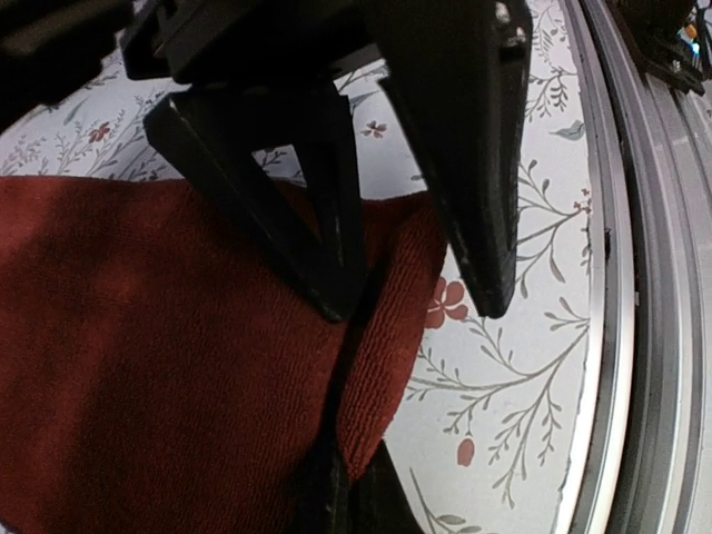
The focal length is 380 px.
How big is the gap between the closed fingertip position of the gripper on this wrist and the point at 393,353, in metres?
0.030

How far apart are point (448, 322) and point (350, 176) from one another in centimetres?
5.7

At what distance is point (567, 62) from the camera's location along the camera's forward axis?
193mm

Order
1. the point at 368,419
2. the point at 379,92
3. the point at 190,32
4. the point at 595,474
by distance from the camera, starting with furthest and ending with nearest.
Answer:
1. the point at 379,92
2. the point at 595,474
3. the point at 368,419
4. the point at 190,32

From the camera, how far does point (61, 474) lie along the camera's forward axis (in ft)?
0.274

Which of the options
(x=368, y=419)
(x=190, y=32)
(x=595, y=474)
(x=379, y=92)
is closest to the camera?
(x=190, y=32)

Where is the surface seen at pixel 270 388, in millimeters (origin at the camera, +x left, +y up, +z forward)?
(23, -36, 101)

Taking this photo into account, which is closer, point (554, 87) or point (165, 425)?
point (165, 425)

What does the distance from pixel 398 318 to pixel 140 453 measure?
0.086 metres

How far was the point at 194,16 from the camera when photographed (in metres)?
0.063

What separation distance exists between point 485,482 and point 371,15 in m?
0.120

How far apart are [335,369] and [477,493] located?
58mm

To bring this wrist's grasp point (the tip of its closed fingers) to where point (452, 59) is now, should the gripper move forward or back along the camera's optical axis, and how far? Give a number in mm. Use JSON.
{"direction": "back", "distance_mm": 44}

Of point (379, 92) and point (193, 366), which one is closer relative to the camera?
point (193, 366)

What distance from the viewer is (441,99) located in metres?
0.054

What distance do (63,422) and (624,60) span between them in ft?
1.239

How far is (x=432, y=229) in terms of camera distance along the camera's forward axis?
114mm

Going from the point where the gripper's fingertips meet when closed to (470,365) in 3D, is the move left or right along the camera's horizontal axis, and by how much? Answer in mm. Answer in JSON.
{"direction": "right", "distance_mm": 37}

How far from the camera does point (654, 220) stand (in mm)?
148

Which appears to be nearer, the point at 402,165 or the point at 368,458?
the point at 368,458

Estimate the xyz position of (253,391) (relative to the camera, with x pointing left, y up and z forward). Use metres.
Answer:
(0.028, -0.037, 0.101)

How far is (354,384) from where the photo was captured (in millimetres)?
93

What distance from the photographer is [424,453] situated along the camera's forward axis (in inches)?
3.98

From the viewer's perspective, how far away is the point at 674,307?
0.401 ft

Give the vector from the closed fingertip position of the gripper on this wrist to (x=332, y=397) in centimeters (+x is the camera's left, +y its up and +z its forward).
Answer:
(0.6, 1.4, 0.7)

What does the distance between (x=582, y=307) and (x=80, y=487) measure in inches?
7.17

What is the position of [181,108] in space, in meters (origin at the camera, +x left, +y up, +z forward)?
(0.039, 0.035, 0.076)
